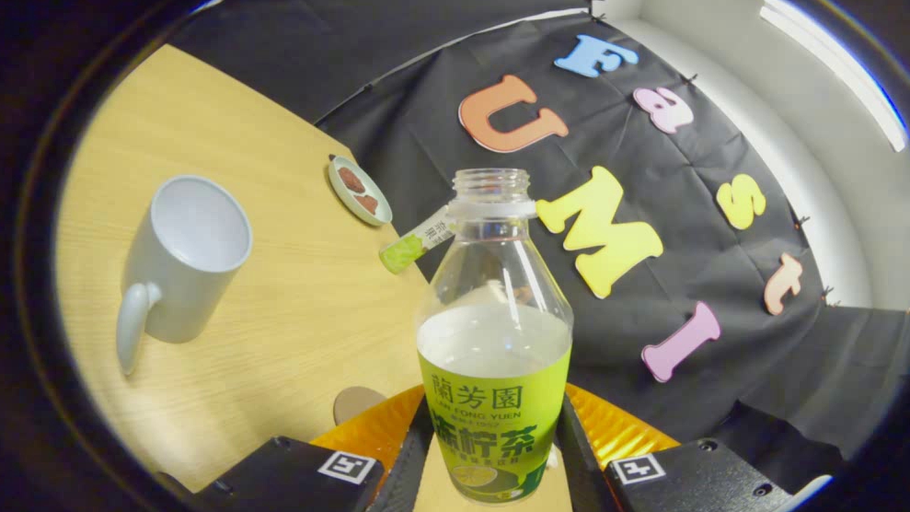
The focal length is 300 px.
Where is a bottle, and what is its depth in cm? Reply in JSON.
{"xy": [496, 312], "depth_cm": 9.6}
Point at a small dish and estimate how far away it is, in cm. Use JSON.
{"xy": [377, 218], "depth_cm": 63.4}
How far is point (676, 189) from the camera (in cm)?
76.4
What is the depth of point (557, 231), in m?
0.785
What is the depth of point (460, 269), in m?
0.102
